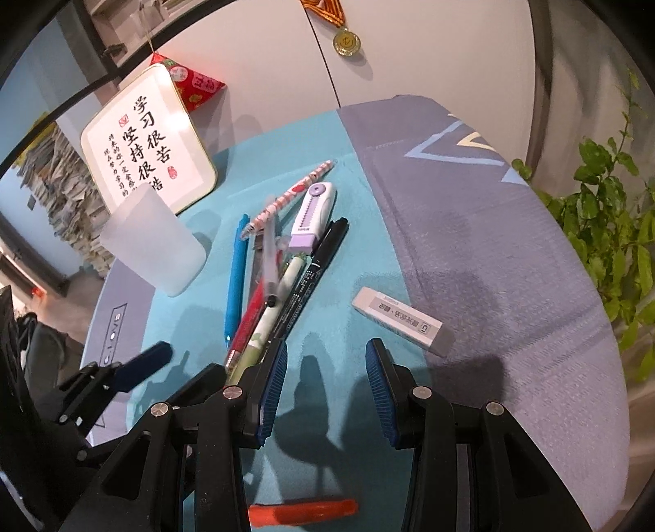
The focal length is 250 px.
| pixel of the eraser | (396, 319) |
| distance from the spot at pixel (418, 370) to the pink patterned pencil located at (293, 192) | 17.8 cm |
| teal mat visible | Yes |
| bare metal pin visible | No |
